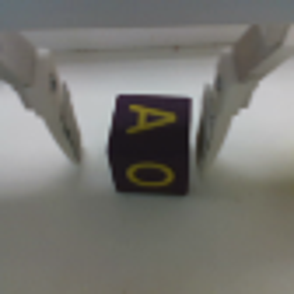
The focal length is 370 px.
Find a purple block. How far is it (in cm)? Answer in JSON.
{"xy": [148, 148], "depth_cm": 15.7}
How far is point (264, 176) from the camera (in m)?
0.181
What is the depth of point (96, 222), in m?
0.169
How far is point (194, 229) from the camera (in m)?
0.165
